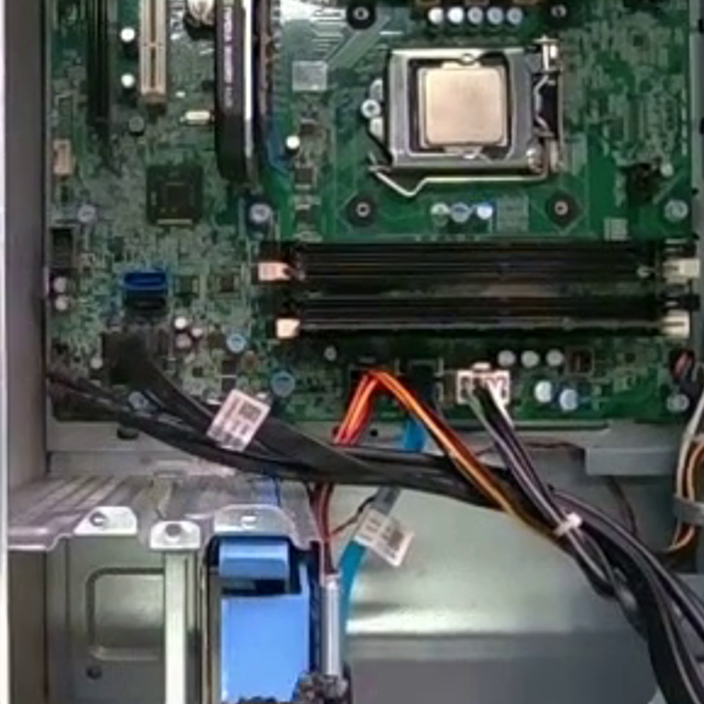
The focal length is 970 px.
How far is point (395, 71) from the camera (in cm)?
35.9
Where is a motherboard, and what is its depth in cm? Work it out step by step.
Pixel: (371, 23)
Edges: (49, 95), (688, 95)
Size in the image = 688 − 49 = 639 px
Actual size ≈ 24.1 cm
Distance = focal length × actual size / size in the image = 970 × 24.1 / 639 = 36.6 cm
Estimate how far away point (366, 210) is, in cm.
36.3
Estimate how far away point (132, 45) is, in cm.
36.1
